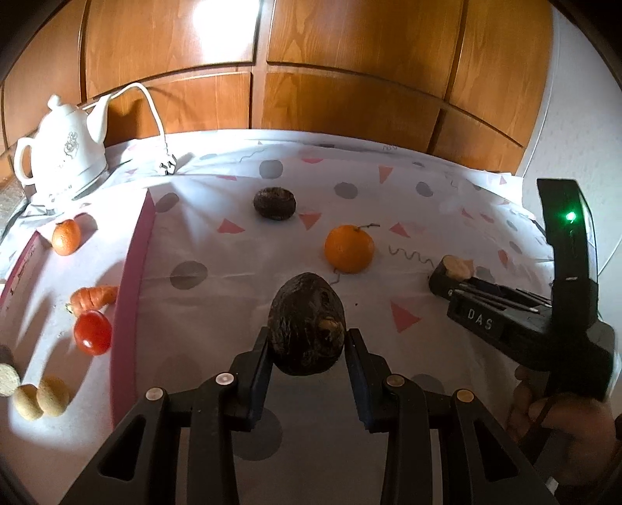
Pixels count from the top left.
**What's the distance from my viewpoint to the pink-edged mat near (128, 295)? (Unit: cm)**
12.1 centimetres

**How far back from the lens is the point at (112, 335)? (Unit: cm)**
8.8 centimetres

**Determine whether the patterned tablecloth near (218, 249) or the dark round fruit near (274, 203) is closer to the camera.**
the patterned tablecloth

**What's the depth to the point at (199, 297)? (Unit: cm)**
15.2 centimetres

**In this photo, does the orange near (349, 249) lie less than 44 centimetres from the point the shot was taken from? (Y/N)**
Y

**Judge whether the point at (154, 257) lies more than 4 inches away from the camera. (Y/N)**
Y

